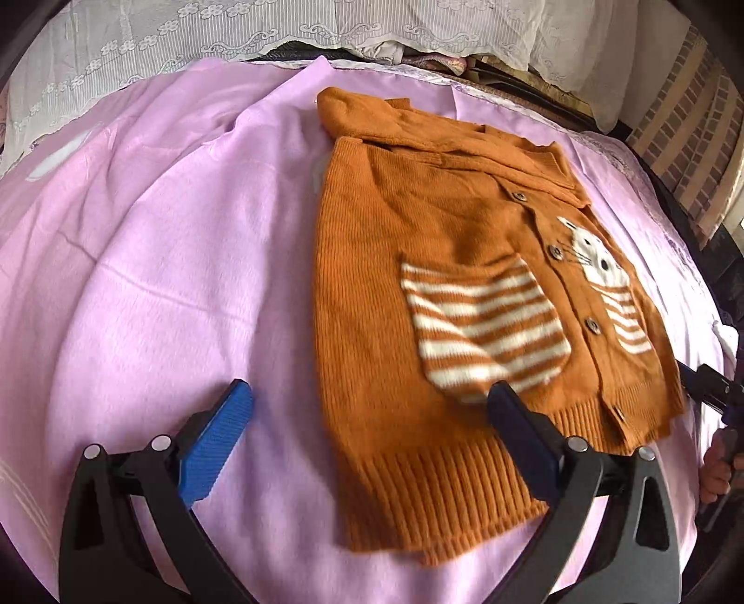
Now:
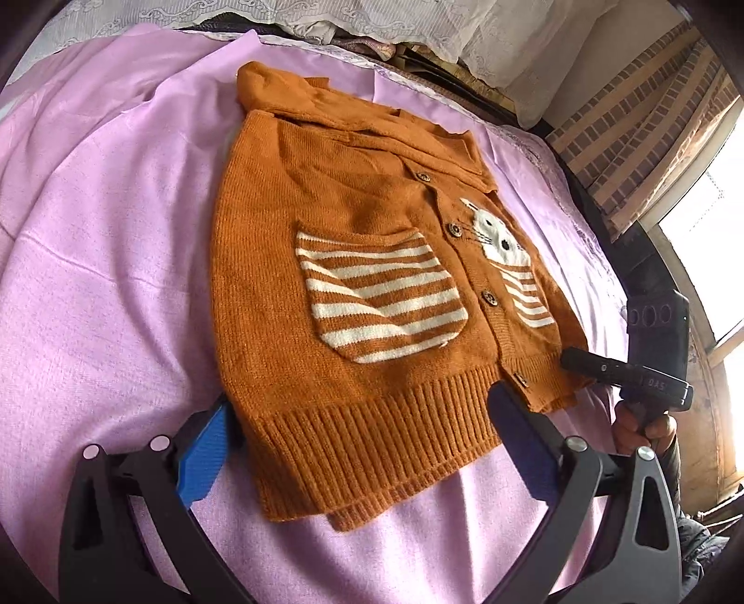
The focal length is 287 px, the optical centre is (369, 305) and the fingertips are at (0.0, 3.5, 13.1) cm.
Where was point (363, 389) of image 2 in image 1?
[466, 430]
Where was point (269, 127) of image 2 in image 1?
[360, 153]
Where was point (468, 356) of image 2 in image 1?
[569, 391]
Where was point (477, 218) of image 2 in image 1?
[576, 237]
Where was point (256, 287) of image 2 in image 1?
[361, 323]
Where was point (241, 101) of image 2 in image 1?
[327, 129]
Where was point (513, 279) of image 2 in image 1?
[613, 301]
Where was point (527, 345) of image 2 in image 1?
[627, 374]
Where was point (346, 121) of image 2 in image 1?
[436, 143]
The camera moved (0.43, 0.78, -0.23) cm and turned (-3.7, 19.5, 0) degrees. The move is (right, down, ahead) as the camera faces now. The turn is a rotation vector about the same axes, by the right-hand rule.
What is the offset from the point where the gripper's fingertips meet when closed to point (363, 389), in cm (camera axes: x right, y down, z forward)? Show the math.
Match in image 1: (466, 430)
Lens distortion: too large to triangulate
Depth by eye ~ 11.0 cm
Right of the camera = (x - centre x) * depth / focal length = (363 - 369) * 11.0 / 287 = -0.2 cm
Down from the camera = (y - centre y) * depth / focal length = (389 - 305) * 11.0 / 287 = 3.2 cm
Offset = (right, down, depth) - fingertips = (-0.2, 3.2, 11.0) - (0.0, 3.5, 13.1) = (-0.2, -0.3, -2.1) cm
Between the fingers? yes
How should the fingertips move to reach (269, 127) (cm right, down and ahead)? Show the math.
Match in image 1: (360, 153)
Lens distortion: too large to triangulate
Depth by eye ~ 16.9 cm
Right of the camera ~ -7.2 cm
Down from the camera ~ -12.9 cm
Offset = (right, down, depth) - fingertips = (-7.2, -12.9, 16.9) - (0.0, 3.5, 13.1) = (-7.2, -16.4, 3.8) cm
Between the fingers? no
